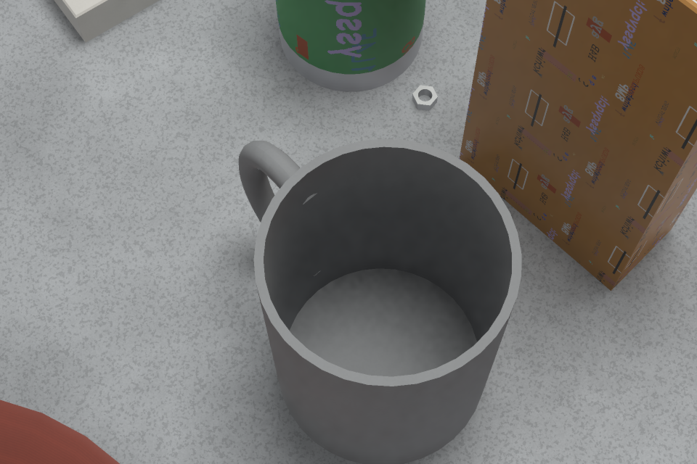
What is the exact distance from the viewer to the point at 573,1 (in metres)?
0.35

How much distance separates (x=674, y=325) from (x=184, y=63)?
0.24 m

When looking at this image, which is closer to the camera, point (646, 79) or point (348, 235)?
point (646, 79)

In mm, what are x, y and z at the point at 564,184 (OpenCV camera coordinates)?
(82, -18, 433)

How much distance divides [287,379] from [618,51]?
0.511 feet

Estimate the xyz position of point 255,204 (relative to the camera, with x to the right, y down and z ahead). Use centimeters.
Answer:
(-3.5, -1.0, 43.5)

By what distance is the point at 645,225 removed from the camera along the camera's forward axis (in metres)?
0.41

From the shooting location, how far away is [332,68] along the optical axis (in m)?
0.49

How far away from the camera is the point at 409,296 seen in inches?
18.23

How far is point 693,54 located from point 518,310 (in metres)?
0.17

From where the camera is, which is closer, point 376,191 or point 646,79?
point 646,79

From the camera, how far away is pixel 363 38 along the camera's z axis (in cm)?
46.9

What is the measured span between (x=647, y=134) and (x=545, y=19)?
49 millimetres

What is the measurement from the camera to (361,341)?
456mm

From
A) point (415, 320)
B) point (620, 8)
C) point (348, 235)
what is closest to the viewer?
point (620, 8)

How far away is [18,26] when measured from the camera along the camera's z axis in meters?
0.52

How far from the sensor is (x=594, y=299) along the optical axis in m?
0.47
